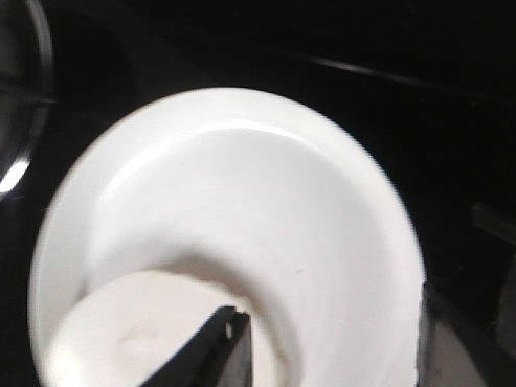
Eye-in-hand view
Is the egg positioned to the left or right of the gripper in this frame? left
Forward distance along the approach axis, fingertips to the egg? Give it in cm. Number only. 11.4
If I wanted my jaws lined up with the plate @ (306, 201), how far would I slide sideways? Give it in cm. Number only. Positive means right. -1.1
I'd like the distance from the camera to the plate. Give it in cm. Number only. 23.1
